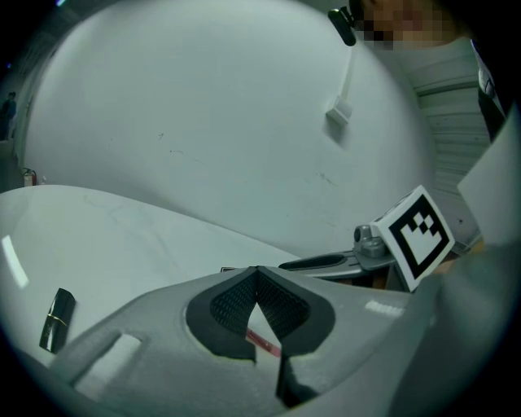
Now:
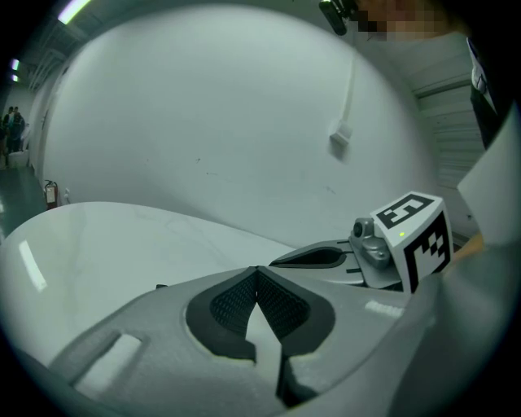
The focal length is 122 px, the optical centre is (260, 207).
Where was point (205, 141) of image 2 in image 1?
[171, 113]
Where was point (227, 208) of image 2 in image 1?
[193, 195]
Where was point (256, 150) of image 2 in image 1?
[231, 122]
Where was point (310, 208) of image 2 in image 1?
[299, 199]
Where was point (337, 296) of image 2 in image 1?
on the gripper
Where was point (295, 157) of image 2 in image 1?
[281, 134]
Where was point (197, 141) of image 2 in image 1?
[162, 114]
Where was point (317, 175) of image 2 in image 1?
[309, 158]
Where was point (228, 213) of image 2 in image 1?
[194, 202]
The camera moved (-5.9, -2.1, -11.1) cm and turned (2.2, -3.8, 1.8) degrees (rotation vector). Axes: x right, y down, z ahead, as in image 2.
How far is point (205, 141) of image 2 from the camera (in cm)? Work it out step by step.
Same point in image 1: (171, 113)
Lens distortion: too large to triangulate
Depth by eye: about 42.8 cm
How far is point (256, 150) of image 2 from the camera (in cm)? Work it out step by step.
Same point in image 1: (231, 122)
Lens distortion: too large to triangulate
Depth by eye: about 45.8 cm
